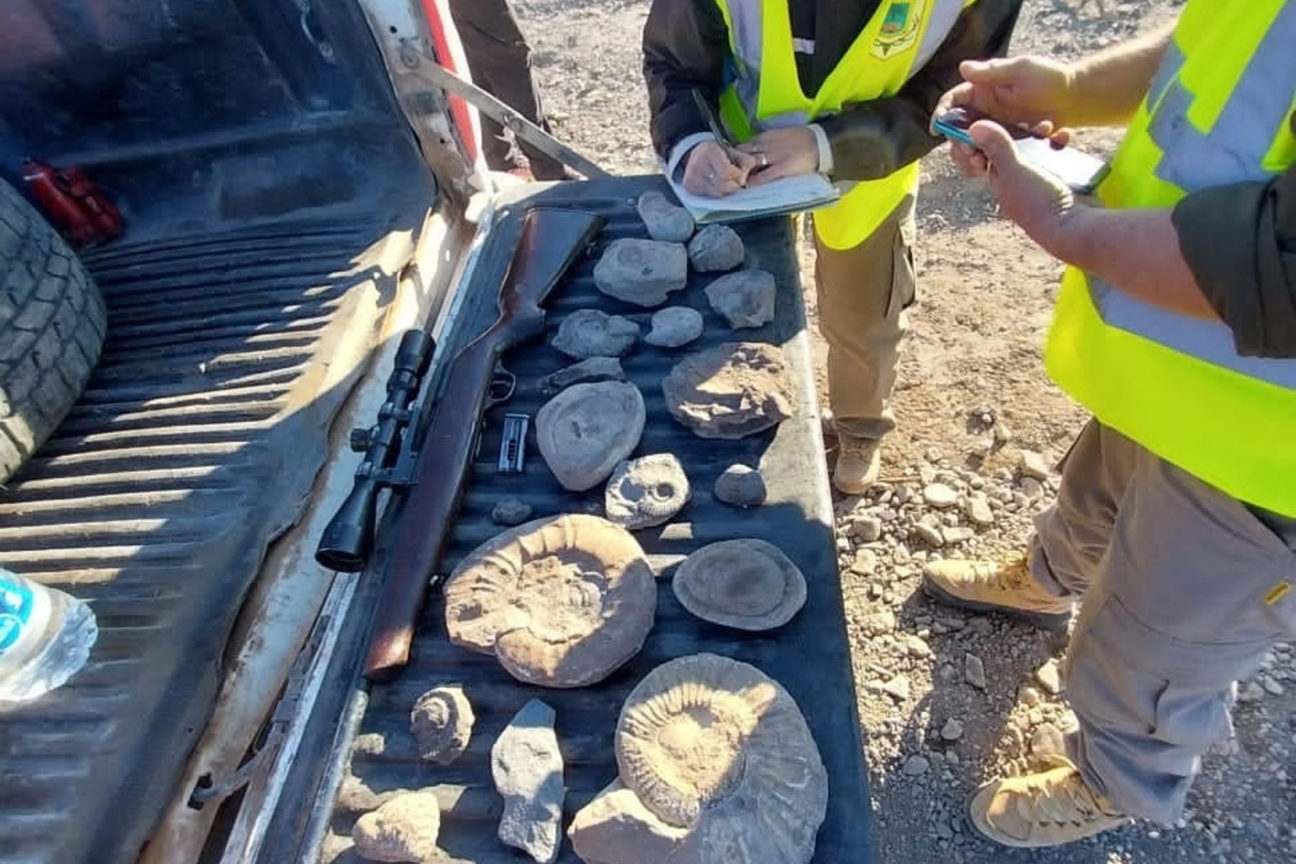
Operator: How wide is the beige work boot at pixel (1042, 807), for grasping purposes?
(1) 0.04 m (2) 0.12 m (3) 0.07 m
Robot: (2) 0.12 m
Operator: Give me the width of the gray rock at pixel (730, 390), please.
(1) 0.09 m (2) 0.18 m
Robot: (2) 0.18 m
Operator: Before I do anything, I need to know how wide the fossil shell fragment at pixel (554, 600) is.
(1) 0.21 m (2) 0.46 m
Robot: (1) 0.21 m
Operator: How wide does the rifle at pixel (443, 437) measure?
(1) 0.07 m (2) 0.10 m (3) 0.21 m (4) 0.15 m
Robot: (4) 0.15 m
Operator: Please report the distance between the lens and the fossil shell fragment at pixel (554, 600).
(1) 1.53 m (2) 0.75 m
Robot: (1) 1.53 m
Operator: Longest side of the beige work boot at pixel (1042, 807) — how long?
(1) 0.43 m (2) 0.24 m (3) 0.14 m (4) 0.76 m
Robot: (2) 0.24 m
